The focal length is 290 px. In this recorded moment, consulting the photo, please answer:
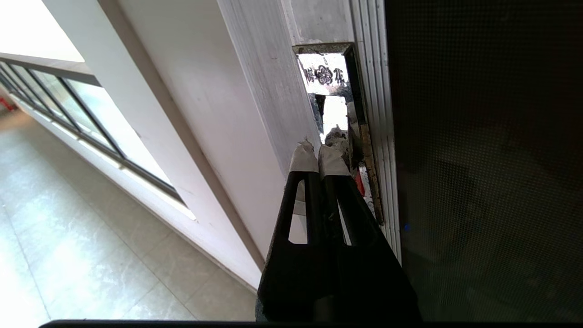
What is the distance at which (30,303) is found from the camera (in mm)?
2141

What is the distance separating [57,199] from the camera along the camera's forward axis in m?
3.140

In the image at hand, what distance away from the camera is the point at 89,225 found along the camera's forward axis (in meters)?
2.626

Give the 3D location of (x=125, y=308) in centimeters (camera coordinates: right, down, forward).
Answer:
(-105.4, 90.4, 185.4)

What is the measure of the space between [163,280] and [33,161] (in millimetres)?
3568

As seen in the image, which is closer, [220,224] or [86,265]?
[220,224]

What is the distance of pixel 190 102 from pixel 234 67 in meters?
0.261

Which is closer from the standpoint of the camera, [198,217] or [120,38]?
[120,38]

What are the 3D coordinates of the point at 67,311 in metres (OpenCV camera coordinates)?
(-1.530, 0.989, 1.991)

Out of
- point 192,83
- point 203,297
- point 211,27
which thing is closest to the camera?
point 211,27

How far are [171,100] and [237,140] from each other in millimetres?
248

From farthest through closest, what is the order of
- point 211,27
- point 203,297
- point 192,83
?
point 203,297
point 192,83
point 211,27

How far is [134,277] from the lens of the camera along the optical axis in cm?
202.7

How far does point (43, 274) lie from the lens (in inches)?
91.68

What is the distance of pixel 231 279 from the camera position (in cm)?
177.2

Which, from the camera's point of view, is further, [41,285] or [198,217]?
[41,285]

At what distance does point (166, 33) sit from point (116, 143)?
1782 millimetres

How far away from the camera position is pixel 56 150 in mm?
4088

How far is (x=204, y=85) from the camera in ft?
1.966

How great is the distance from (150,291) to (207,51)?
73.64 inches

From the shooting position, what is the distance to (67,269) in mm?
2292

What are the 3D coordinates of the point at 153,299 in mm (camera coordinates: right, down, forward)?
(-875, 839, 1841)

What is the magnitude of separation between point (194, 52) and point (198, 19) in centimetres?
8.3
